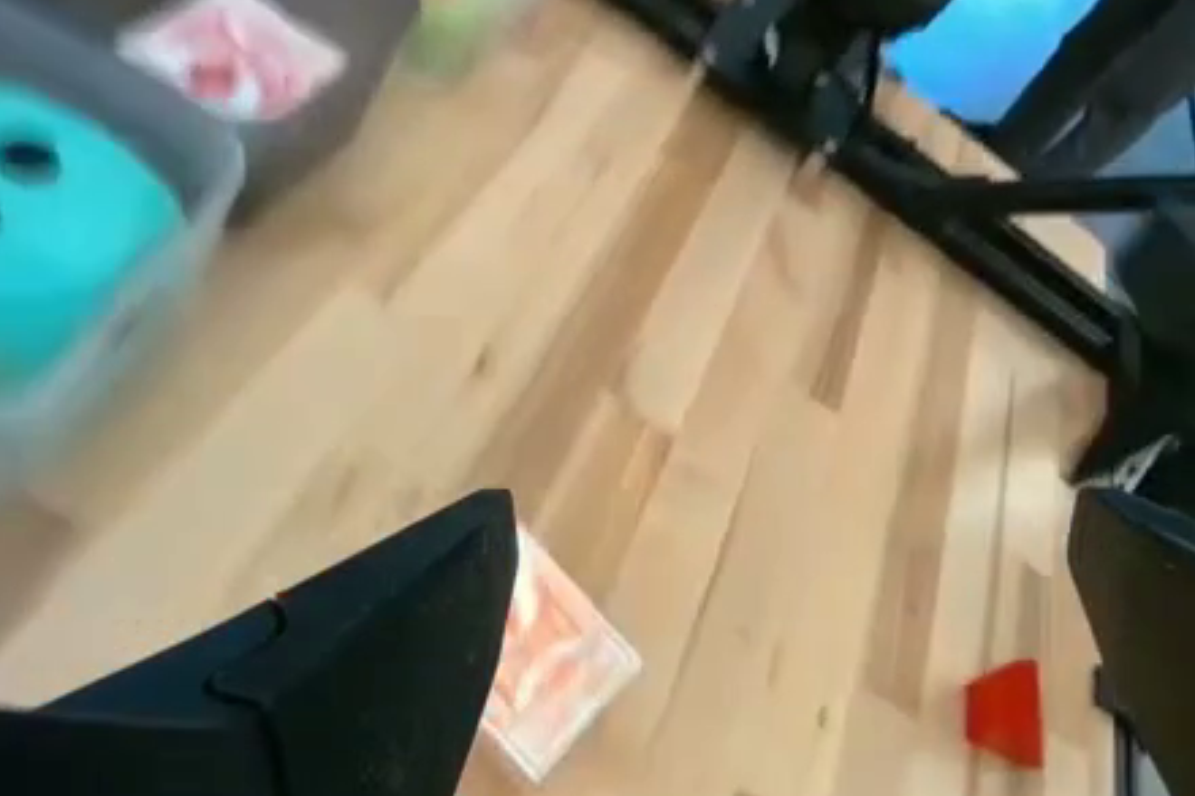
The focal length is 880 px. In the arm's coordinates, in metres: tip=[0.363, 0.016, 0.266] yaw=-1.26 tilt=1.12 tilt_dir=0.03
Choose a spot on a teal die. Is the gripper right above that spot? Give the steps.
Teal die: at (20, 210)
Spot straight below the gripper: below the image
Error right in the image: about -0.159 m
Error up in the image: about 0.150 m
Image right, in the arm's axes = (cos(yaw), sin(yaw)) = (cos(-1.26), sin(-1.26)) = (0.306, -0.952)
Image up, in the arm's axes = (-sin(yaw), cos(yaw)) = (0.952, 0.306)
Move = error right * image right + error up * image up = -0.159 * (0.306, -0.952) + 0.150 * (0.952, 0.306) = (0.094, 0.197) m
Goal = tip + move = (0.363, 0.016) + (0.094, 0.197) = (0.457, 0.213) m
Distance to move = sqrt(0.094^2 + 0.197^2) = 0.218 m
Lined up (within 0.02 m)? 0.218 >= 0.02, so no
